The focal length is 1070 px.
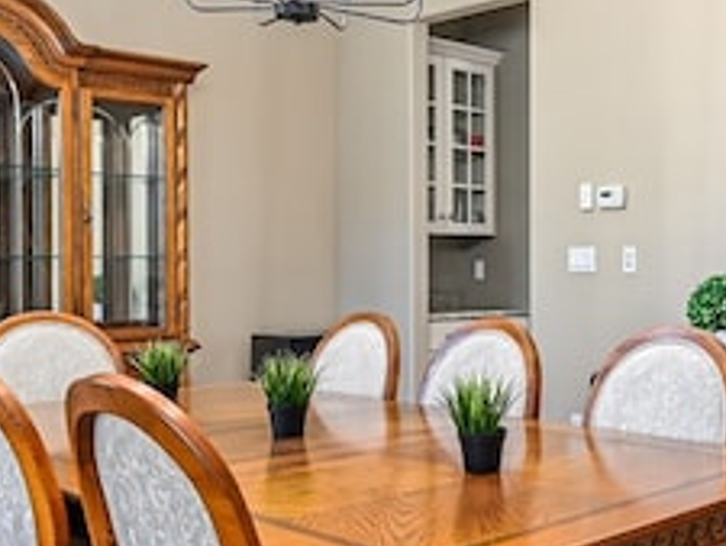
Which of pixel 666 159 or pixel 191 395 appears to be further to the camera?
pixel 666 159

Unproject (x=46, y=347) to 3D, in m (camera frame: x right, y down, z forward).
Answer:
(-0.86, 0.22, 3.36)

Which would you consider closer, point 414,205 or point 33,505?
point 33,505

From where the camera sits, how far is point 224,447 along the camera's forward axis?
246 cm

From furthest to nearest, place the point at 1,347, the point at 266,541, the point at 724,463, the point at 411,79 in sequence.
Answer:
the point at 411,79 > the point at 1,347 > the point at 724,463 > the point at 266,541

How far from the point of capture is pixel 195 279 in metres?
5.15

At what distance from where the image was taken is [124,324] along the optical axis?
185 inches

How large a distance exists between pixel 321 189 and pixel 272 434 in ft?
10.1

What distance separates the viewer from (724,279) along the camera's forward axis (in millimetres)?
3441

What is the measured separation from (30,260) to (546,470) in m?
2.96

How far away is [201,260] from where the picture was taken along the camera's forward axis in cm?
518

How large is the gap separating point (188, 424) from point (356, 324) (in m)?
2.09

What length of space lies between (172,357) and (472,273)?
3.66m

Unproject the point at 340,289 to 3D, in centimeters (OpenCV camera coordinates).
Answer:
(-9, 9, 558)

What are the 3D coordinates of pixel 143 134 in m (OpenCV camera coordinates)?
(-0.85, -0.56, 4.80)

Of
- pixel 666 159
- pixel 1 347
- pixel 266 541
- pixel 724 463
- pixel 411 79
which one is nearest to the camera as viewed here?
pixel 266 541

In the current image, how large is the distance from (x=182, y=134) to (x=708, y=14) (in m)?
2.25

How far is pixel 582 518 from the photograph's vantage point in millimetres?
1596

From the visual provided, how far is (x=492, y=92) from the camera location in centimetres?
619

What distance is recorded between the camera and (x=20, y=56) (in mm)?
4414

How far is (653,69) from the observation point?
3.96 metres

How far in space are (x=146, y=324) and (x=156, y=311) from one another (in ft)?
0.22

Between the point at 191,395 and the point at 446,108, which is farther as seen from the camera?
the point at 446,108
